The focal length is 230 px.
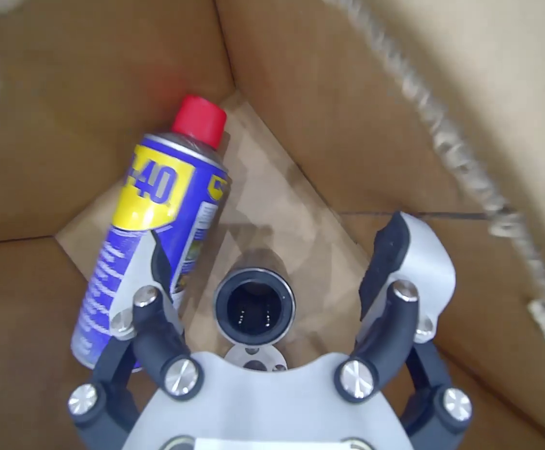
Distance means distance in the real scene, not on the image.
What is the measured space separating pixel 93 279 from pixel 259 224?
4.82 inches

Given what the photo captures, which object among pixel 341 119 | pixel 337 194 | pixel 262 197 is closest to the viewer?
pixel 341 119

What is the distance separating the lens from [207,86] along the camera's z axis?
0.157 m

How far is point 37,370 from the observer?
0.131 m

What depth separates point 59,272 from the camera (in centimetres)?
18.8

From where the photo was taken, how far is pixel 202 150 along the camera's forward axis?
0.480 ft

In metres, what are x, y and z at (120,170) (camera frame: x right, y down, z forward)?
(-0.121, -0.043, 0.180)

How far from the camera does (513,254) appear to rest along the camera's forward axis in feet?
0.211

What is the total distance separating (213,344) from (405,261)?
0.193 m

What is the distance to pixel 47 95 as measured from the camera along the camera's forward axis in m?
0.091

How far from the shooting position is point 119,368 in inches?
2.89

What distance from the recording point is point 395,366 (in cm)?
6.1

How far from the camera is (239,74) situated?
16.2cm

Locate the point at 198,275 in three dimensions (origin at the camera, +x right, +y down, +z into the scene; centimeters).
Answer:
(-6.7, 4.5, 20.6)

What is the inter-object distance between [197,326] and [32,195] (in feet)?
0.510

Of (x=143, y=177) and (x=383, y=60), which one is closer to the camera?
(x=383, y=60)

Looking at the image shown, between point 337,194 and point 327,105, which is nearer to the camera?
point 327,105

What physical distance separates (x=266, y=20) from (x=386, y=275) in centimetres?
11.4

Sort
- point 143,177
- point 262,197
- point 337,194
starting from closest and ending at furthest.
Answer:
1. point 143,177
2. point 337,194
3. point 262,197

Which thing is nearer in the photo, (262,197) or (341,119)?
(341,119)

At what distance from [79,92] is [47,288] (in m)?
0.156

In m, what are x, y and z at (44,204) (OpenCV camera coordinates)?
(-0.159, -0.014, 0.154)

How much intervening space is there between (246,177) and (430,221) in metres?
0.146
